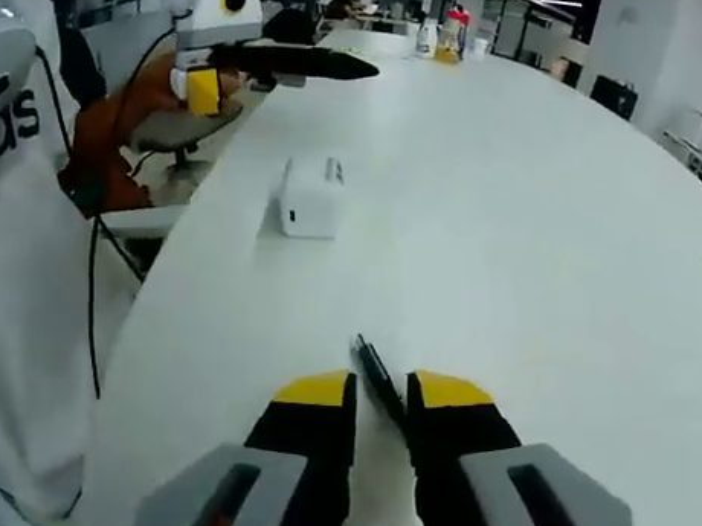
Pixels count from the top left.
Range to the adapter at (310, 197), in cm? A rough figure will do.
17
Which of the two, the surface at (336, 176) or the surface at (255, 112), is further from the camera?
surface at (255, 112)
The surface at (264, 166) and the surface at (530, 259): which is further from the camera?
surface at (264, 166)
depth of the surface at (278, 215)
Use cm. A rough figure will do.
21
Okay, the surface at (266, 275) versus the surface at (260, 205): which one's closer to the camera?
surface at (266, 275)
Let me check the distance from the surface at (266, 275) to the adapter at (310, 197). Use cm. A rough figure will do.
5
how far is the surface at (530, 259) from the surface at (260, 205) in real life
Use cm. A rough figure will do.
19
